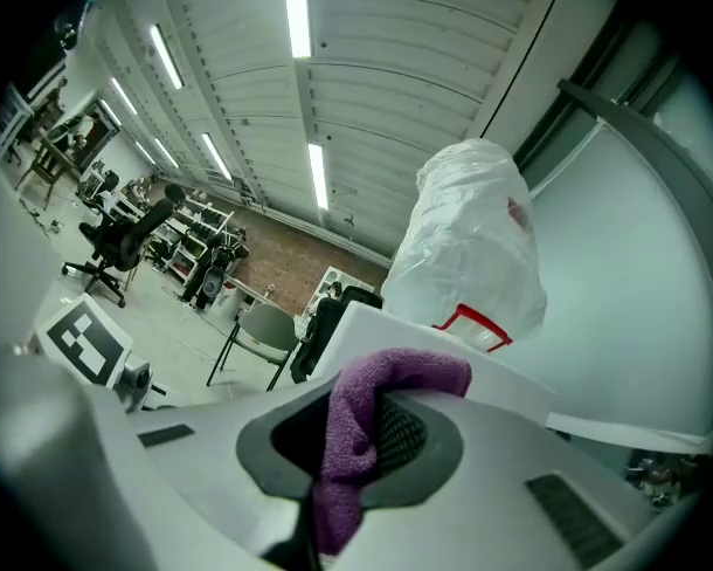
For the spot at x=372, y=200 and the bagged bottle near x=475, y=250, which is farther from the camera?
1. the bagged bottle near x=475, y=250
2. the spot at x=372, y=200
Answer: 2.
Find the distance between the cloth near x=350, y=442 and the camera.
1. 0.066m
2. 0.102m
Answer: 1.
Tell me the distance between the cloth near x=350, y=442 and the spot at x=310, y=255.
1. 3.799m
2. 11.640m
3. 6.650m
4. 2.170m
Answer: 1.
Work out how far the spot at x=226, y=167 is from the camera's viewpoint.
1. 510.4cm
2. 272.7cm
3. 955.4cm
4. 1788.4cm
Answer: 2.
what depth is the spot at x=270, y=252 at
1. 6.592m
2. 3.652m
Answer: 2.
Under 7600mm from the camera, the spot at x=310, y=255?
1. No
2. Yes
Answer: 2.
